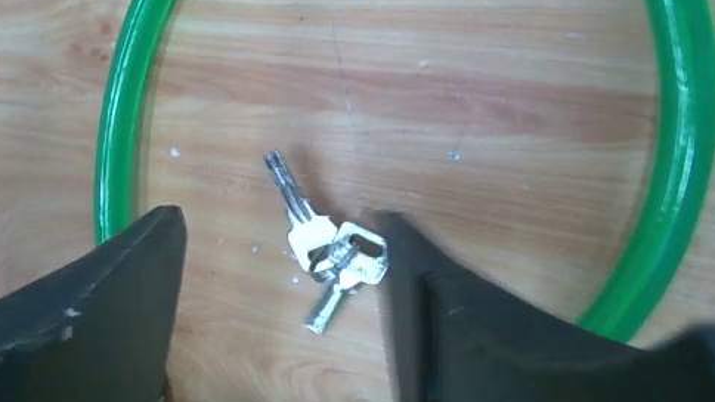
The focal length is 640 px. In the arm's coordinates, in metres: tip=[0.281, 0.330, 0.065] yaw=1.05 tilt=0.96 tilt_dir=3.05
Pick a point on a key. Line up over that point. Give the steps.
Key: pixel (312, 232)
Going straight down, the gripper lands at: (372, 200)
Offset right in the picture ≈ -0.018 m
Offset up in the picture ≈ -0.010 m
Picture right, in the arm's axes = (cos(yaw), sin(yaw)) = (cos(1.05), sin(1.05)) = (0.498, 0.867)
Picture up, in the arm's axes = (-sin(yaw), cos(yaw)) = (-0.867, 0.498)
Move = offset right * picture right + offset up * picture up = -0.018 * (0.498, 0.867) + (-0.010) * (-0.867, 0.498) = (0.000, -0.021) m
New position = tip + move = (0.281, 0.330) + (0.000, -0.021) = (0.281, 0.309) m
Length of the move = sqrt(0.000^2 + (-0.021)^2) = 0.021 m
Lined up before moving (within 0.02 m)? 0.021 >= 0.02, so no
